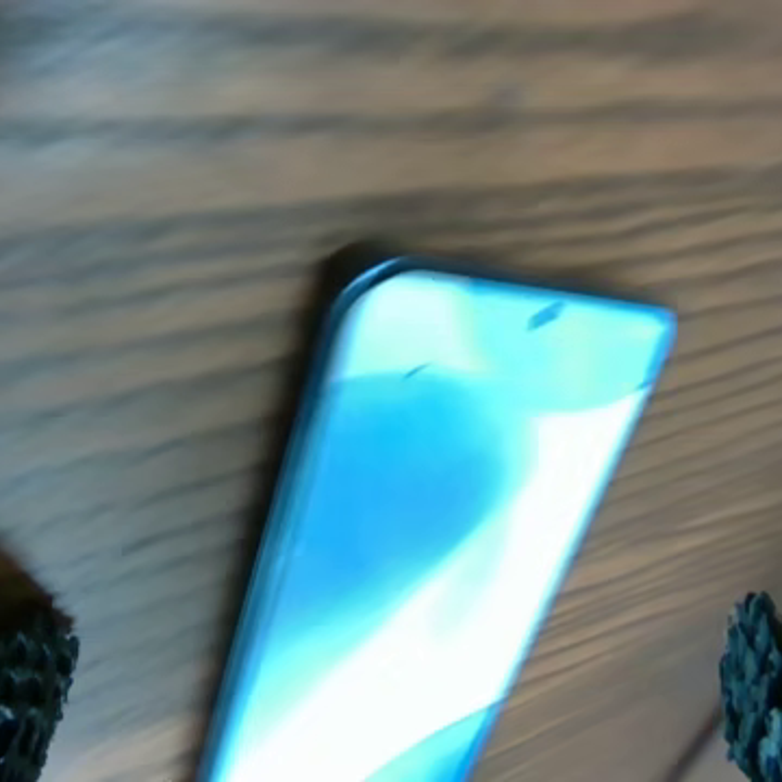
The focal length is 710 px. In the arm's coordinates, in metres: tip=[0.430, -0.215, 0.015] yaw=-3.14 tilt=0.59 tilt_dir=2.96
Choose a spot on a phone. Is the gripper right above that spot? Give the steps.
Phone: pixel (483, 372)
Where the gripper would land: (322, 549)
Error right in the image ~ 0.029 m
Error up in the image ~ 0.023 m
Image right, in the arm's axes = (cos(yaw), sin(yaw)) = (cos(-3.14), sin(-3.14)) = (-1.000, -0.002)
Image up, in the arm's axes = (-sin(yaw), cos(yaw)) = (0.002, -1.000)
Move = error right * image right + error up * image up = 0.029 * (-1.000, -0.002) + 0.023 * (0.002, -1.000) = (-0.029, -0.023) m
Goal = tip + move = (0.430, -0.215) + (-0.029, -0.023) = (0.401, -0.238) m
Length of the move = sqrt((-0.029)**2 + (-0.023)**2) = 0.037 m
Lined up (within 0.02 m)? 0.037 >= 0.02, so no
